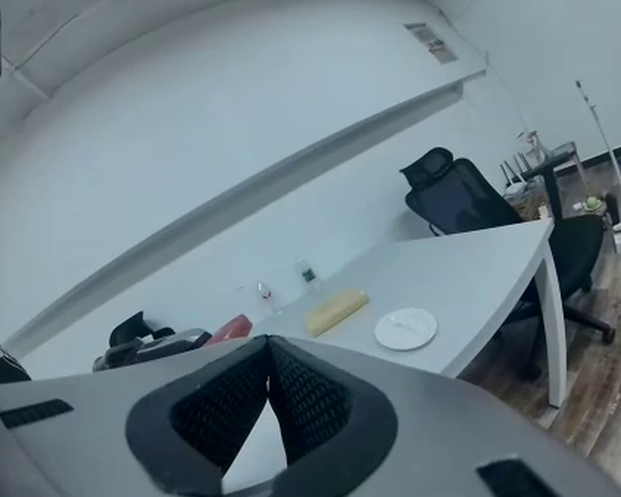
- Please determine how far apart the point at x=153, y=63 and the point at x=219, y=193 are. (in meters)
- 1.146 m
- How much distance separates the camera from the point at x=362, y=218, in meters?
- 1.422 m
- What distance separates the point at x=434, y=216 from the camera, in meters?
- 1.138 m
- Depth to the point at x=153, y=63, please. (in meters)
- 1.001 m
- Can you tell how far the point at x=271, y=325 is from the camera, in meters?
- 1.077 m
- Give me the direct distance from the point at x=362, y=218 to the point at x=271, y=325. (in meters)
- 0.852 m
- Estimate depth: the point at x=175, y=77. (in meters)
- 1.040 m
